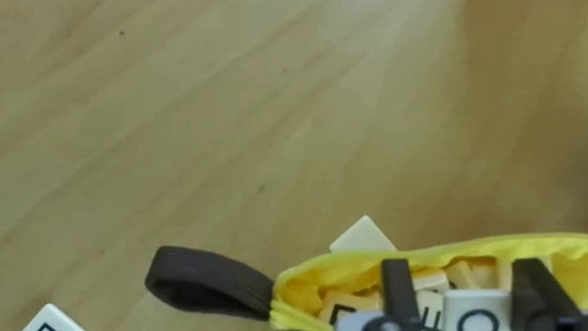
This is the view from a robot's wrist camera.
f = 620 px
What's the range from the camera to point (103, 209) (m)? Reply in plain English.

Depth: 0.232 metres.

Report the depth value at point (334, 209). Measure in m. Reply in plain English.

Roughly 0.228 metres.

Say the depth of point (38, 297). Measure in m. Reply in plain English.

Point (38, 297) sits about 0.227 metres away.

What's the distance between point (38, 297) and point (161, 0) (m)? Reply in plain English.

0.117 metres

Not the pixel distance, the real one: how far is point (217, 233) from point (103, 209) (m)? Reply in plain English.

I'd say 0.042 metres.

What distance separates point (211, 237) from the camera (m)? Reply in plain English.

About 0.228 metres.

Estimate the distance between the camera and point (217, 233). Measure in m. Reply in plain English.

Close to 0.228 metres.

